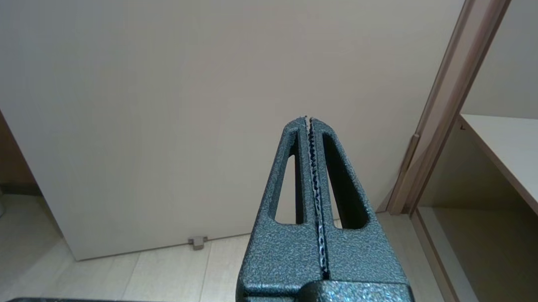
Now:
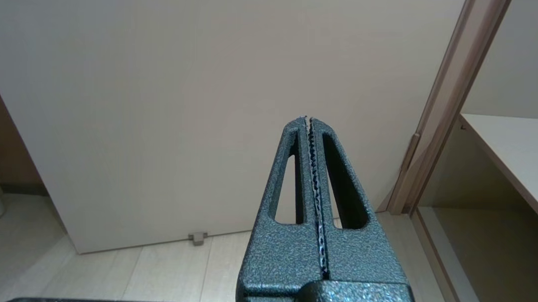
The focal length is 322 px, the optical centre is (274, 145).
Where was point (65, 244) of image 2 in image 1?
[62, 247]
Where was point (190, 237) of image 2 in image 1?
[190, 241]
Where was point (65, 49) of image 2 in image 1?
[64, 50]
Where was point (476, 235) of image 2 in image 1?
[476, 235]
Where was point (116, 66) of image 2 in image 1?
[115, 67]
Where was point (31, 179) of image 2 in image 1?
[27, 180]
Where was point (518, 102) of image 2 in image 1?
[518, 102]
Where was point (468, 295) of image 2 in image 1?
[468, 296]
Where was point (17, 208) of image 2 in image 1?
[16, 209]
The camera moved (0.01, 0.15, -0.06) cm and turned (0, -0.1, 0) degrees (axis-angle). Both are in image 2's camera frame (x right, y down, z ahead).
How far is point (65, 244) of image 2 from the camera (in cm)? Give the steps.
Same point in image 1: (62, 247)
Lens distortion: small
Corrected for the turn = (62, 247) rotated by (0, 0.1, 0) degrees = (63, 247)
Parallax in y = 247 − 244 = 3 px, too small to triangulate
Estimated depth ≈ 91.3 cm
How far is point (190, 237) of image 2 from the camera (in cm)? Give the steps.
Same point in image 1: (190, 241)
Lens distortion: small
Corrected for the turn = (190, 241) rotated by (0, 0.1, 0) degrees = (191, 241)
Parallax in y = 241 − 237 = 4 px, too small to triangulate
Estimated depth ≈ 91.7 cm
